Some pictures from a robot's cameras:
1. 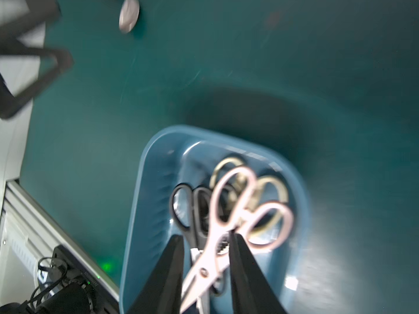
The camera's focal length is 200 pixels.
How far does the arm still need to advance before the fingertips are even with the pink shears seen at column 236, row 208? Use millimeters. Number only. 89
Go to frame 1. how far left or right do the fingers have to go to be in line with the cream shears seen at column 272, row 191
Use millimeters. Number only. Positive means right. 82
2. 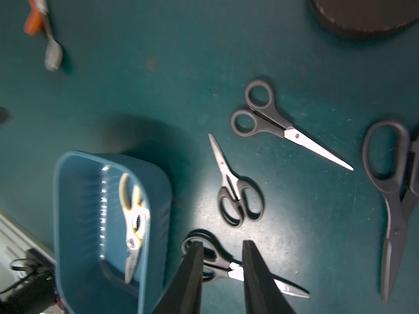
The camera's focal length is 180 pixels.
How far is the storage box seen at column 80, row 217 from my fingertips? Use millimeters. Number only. 287
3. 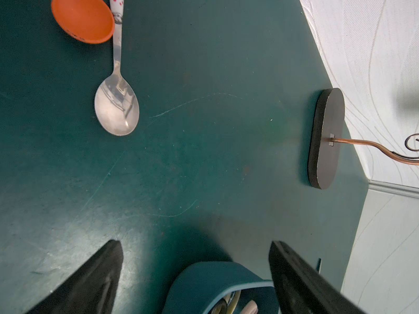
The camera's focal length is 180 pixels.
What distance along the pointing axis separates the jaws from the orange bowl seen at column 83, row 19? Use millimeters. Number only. 100
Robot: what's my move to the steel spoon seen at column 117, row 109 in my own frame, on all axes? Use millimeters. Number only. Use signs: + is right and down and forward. [-65, -53, 82]
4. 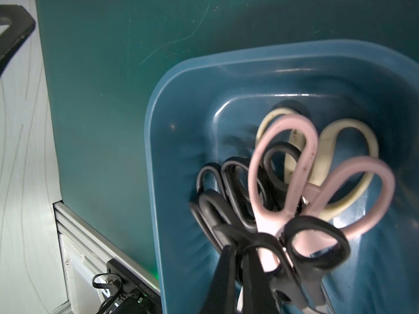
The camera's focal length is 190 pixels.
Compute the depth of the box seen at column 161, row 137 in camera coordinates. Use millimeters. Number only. 139
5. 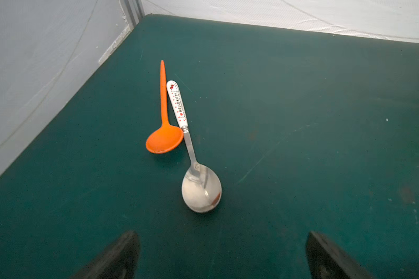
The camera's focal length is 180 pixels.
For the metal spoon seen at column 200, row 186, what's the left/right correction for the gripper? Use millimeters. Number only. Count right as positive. -20
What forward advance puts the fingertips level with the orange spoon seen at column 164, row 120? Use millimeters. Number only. 141
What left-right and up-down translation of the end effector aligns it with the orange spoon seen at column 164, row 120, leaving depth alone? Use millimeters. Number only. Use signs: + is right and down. [-72, -14]
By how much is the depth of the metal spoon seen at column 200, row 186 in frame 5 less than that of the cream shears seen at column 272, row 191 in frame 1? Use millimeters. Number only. 61
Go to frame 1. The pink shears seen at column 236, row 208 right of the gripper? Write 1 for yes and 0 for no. 1
